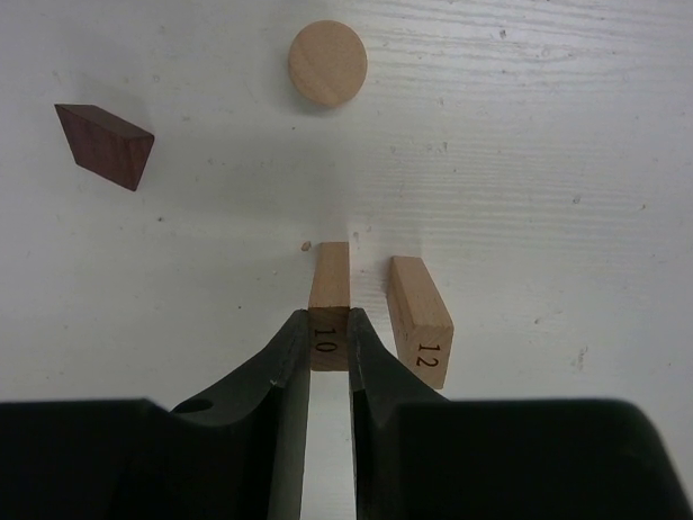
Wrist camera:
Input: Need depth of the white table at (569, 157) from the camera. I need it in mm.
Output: 201mm
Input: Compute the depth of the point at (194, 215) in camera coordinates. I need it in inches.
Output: 8.3in
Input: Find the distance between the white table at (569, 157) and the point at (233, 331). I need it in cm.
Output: 18.3cm
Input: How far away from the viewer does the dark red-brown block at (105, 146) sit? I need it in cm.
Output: 18.1cm
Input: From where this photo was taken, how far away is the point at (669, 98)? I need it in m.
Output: 0.192m
